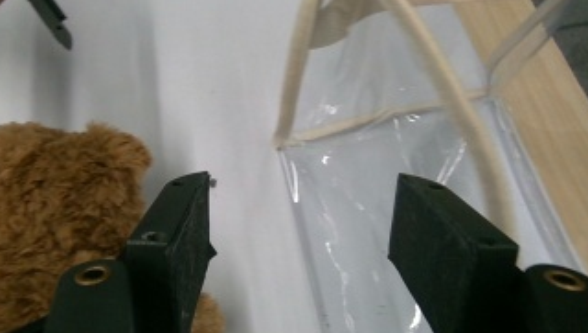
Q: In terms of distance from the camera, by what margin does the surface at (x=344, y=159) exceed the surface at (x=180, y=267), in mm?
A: 277 millimeters
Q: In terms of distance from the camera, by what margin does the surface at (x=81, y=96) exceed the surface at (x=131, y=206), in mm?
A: 118 millimeters
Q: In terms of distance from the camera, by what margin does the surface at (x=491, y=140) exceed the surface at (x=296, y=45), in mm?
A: 148 millimeters
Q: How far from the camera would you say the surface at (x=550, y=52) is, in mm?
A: 398 millimeters
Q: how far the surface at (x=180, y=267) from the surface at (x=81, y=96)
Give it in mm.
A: 368 millimeters
